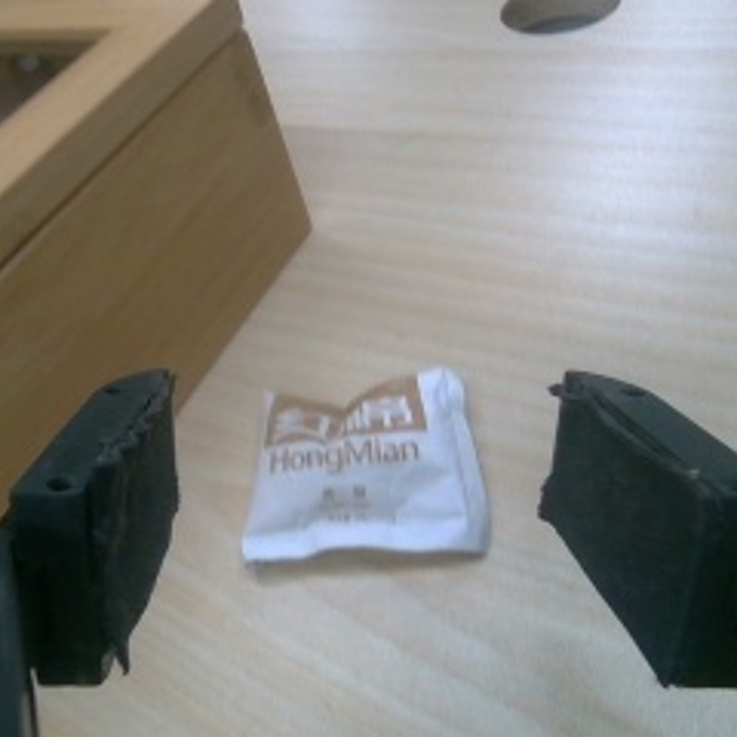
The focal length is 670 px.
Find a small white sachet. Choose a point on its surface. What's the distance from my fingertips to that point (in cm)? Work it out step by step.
Where the fingertips would meet: at (355, 407), depth ≈ 11.2 cm
Small white sachet: at (366, 474), depth ≈ 15.8 cm
Ahead = object depth − fingertip depth = 15.8 − 11.2 = 4.6 cm
Right of the fingertips ≈ 0.6 cm
Down from the fingertips ≈ 1.9 cm
Straight-line distance = √(ahead² + right² + down²) = √(4.6² + 0.6² + 1.9²) = 5.0 cm
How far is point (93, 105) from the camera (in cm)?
15.1
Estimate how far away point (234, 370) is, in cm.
20.9
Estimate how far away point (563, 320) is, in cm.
18.8
